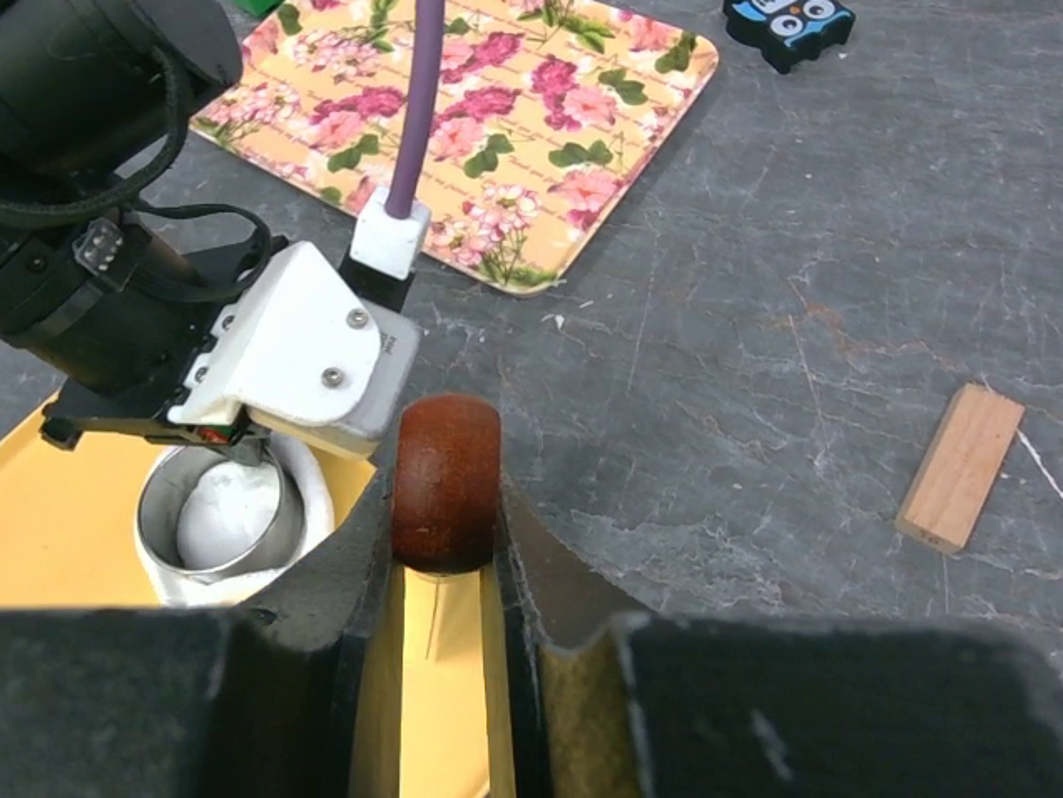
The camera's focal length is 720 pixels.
how long is the thing, the brown knob
Report lengths in meters.
0.026m

The wooden block and the flowered board: which one is nearer to the camera?
the wooden block

the brown knob, width
Report lengths in meters.
0.016m

Find the real distance, not the image one, between the wooden block near x=950, y=487 and the flowered board near x=577, y=77. Report lengths in meters.
0.311m

